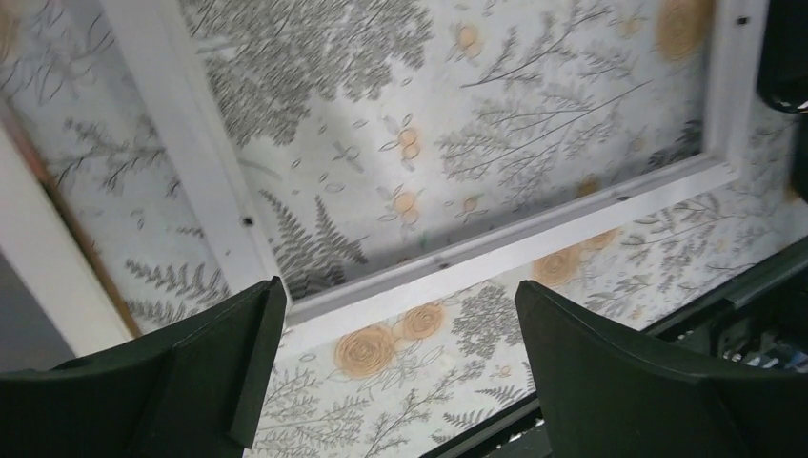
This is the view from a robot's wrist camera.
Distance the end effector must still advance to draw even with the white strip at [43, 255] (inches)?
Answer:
Approximately 1 in
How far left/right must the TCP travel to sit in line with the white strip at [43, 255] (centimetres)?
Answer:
Left: 16 cm
